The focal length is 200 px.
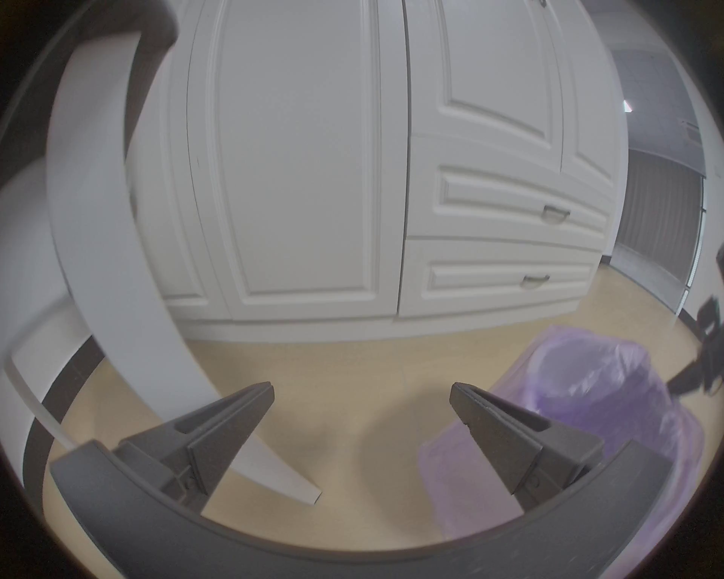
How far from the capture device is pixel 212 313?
41.4cm

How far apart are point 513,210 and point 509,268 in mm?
145

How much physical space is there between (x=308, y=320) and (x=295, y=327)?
39 mm

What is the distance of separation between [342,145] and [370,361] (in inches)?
17.17

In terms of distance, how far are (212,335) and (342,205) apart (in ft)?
1.626

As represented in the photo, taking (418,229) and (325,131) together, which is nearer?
(325,131)

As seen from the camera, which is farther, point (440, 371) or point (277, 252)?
point (440, 371)

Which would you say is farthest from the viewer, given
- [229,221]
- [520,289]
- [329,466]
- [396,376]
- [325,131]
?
[520,289]

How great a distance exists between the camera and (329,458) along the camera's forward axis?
250 mm

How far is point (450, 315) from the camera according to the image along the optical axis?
0.475 metres

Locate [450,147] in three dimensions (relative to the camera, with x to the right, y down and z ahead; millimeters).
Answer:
(157, -251, 279)

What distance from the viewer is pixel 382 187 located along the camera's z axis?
31.2 centimetres

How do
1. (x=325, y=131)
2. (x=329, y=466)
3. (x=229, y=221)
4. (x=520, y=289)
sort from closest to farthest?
(x=329, y=466) → (x=325, y=131) → (x=229, y=221) → (x=520, y=289)

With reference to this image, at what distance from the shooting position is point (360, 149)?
27.9 centimetres

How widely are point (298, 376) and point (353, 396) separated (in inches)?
5.09

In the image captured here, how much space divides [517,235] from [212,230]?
0.654 metres

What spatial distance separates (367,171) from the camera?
0.298 m

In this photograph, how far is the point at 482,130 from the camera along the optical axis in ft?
0.852

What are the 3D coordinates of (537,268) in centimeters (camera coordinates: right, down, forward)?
(47.7, -6.0, 41.6)

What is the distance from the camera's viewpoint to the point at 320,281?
39.5 cm

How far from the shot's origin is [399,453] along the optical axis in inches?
10.14

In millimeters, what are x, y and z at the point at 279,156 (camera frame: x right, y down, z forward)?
(-137, -224, 272)
